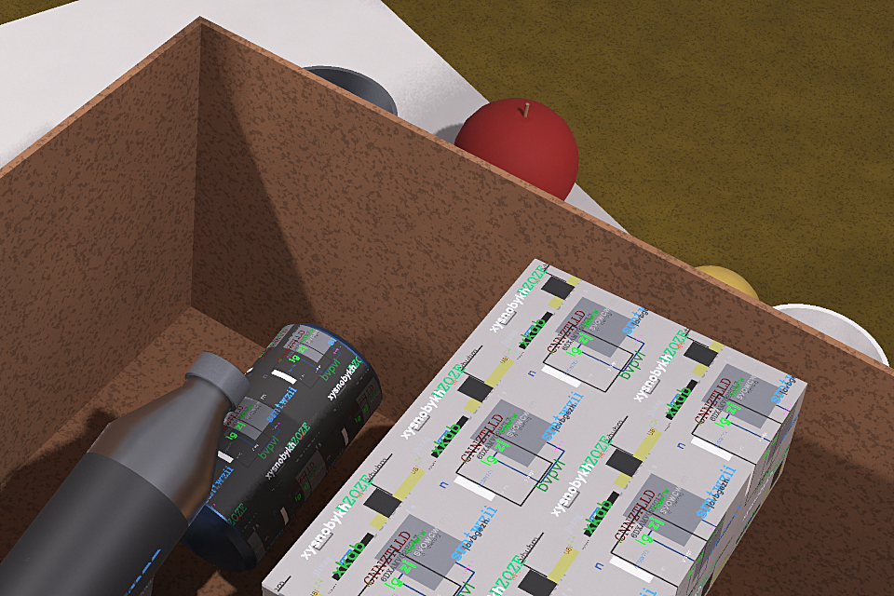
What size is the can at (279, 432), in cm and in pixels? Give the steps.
Physical size: about 13.4 cm
Edge pixels: (190, 549), (348, 342)
Size in the image = sqrt((348 - 190)^2 + (549 - 342)^2) = 260 px
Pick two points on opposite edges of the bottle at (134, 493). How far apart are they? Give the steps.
Physical size: about 5.9 cm
Edge pixels: (83, 455), (184, 532)
Size in the image = sqrt((184 - 83)^2 + (532 - 455)^2) = 127 px
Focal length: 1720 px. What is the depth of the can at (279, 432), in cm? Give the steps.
Distance from the camera = focal length * physical size / size in the image = 1720 * 13.4 / 260 = 88.6 cm
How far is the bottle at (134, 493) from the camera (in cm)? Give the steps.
Distance from the camera = focal length * physical size / size in the image = 1720 * 5.9 / 127 = 79.9 cm
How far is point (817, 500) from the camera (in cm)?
86.2
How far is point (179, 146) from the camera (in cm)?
94.0
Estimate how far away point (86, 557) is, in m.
0.769
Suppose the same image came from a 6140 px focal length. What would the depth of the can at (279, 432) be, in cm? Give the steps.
Distance from the camera = focal length * physical size / size in the image = 6140 * 13.4 / 260 = 316.4 cm
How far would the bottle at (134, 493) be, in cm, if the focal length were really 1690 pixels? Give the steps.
Distance from the camera = focal length * physical size / size in the image = 1690 * 5.9 / 127 = 78.5 cm
